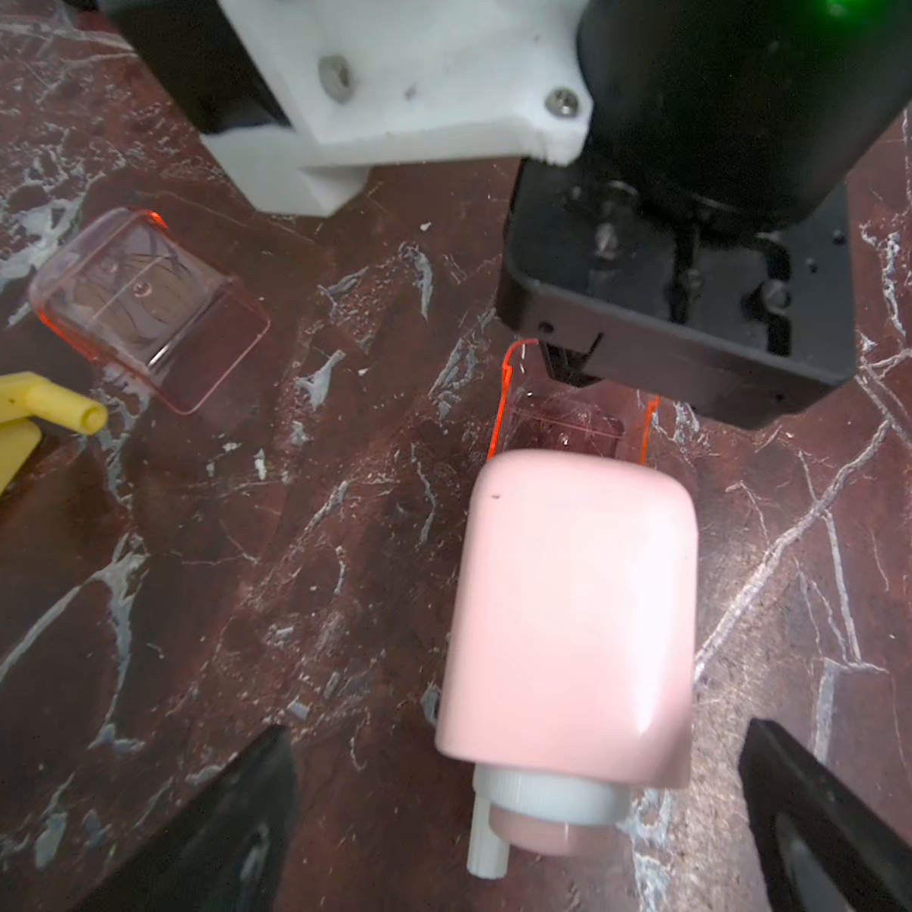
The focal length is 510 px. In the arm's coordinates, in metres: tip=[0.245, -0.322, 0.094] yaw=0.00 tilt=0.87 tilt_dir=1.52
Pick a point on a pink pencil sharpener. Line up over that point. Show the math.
Pink pencil sharpener: pixel (572, 615)
Where the gripper would land: (519, 738)
Error right in the image ≈ 0.011 m
Error up in the image ≈ 0.022 m
Image right, in the arm's axes = (cos(yaw), sin(yaw)) = (cos(0.00), sin(0.00)) = (1.000, 0.000)
Image up, in the arm's axes = (-sin(yaw), cos(yaw)) = (0.000, 1.000)
Move = error right × image right + error up × image up = 0.011 × (1.000, 0.000) + 0.022 × (0.000, 1.000) = (0.011, 0.022) m
Goal = tip + move = (0.245, -0.322) + (0.011, 0.022) = (0.256, -0.300) m
Length of the move = √(0.011² + 0.022²) = 0.025 m
Lined up before moving (within 0.02 m)? 0.025 ≥ 0.02, so no
